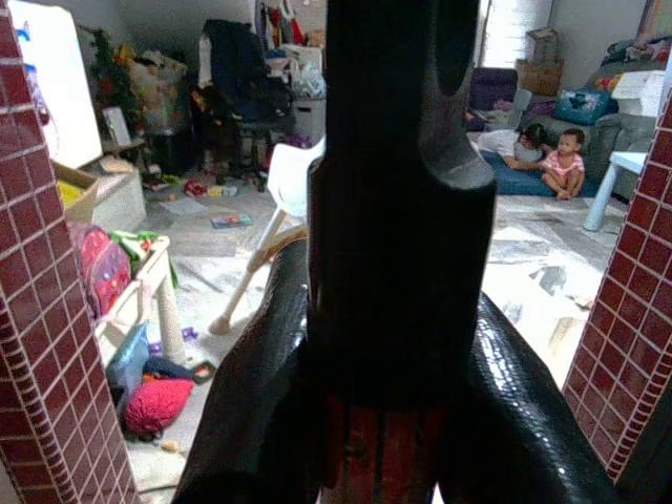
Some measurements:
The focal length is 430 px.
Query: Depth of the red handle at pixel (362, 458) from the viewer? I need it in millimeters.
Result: I'd say 65 mm.
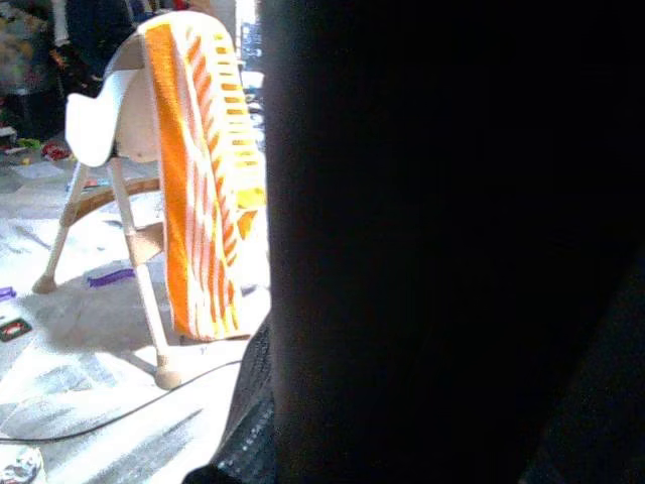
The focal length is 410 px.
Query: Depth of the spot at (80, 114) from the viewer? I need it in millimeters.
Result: I'd say 1014 mm.
